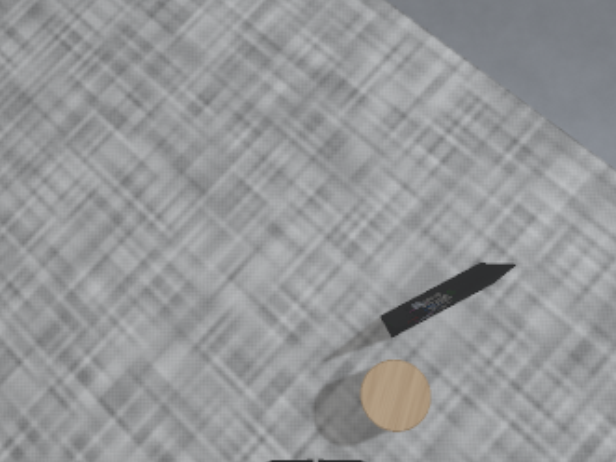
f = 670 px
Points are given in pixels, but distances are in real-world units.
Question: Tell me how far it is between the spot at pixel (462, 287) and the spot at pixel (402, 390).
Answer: Approx. 5 cm.

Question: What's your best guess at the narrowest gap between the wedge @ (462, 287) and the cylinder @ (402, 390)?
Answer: Approx. 1 cm.

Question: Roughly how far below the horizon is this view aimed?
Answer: Approx. 76 deg.

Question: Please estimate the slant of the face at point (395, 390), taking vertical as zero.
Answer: Approx. 90 deg.

